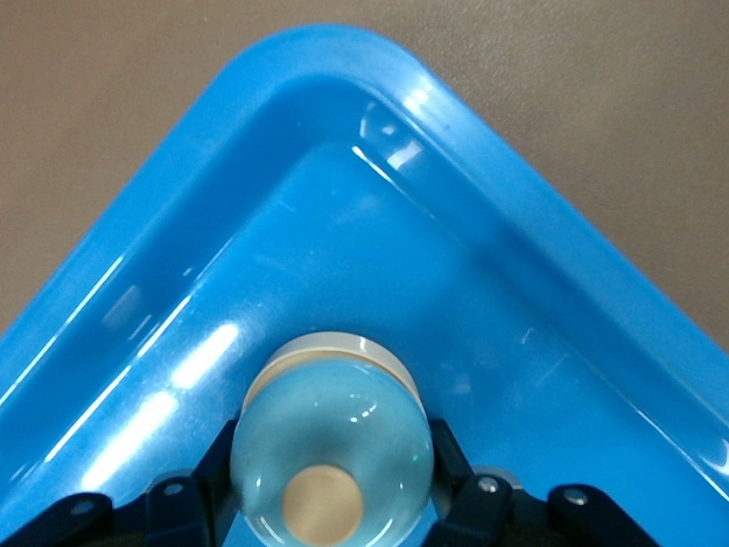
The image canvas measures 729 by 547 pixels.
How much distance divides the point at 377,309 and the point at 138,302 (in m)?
0.073

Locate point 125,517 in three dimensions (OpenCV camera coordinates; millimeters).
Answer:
(-58, 59, 108)

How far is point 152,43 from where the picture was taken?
0.474 ft

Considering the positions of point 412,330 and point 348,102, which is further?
point 412,330

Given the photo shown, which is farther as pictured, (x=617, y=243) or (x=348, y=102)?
(x=617, y=243)

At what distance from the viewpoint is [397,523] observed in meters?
0.115

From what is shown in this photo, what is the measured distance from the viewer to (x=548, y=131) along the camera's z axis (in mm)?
141

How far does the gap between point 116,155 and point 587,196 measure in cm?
15.4

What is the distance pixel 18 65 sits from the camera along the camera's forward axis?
148 millimetres

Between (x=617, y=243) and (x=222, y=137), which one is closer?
(x=222, y=137)

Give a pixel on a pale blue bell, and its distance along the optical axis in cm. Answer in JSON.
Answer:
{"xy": [330, 455], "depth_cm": 11.1}

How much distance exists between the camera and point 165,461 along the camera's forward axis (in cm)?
15.7

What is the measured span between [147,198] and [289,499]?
0.083 meters

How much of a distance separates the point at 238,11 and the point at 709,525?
0.228 meters

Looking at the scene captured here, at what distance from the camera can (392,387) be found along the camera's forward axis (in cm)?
12.2

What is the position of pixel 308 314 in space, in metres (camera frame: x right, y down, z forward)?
(-0.018, 0.013, 0.148)

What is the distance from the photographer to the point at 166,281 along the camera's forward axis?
0.448 feet

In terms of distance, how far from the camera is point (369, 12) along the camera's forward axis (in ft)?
0.460
